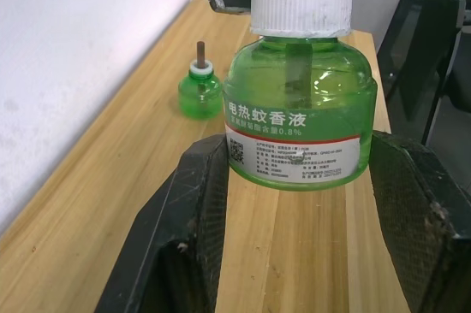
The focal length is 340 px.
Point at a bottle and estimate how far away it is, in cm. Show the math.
Location: (199, 90)
Endpoints: (181, 81), (218, 79)
Size in pixels = √((218 - 181)² + (81 - 79)²) = 37 px
Physical size ≈ 3.3 cm
Depth = focal length · physical size / size in pixels = 340 · 3.3 / 37 = 30.3 cm
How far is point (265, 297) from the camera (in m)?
0.222
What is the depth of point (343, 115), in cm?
8.0
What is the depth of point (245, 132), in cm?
8.6
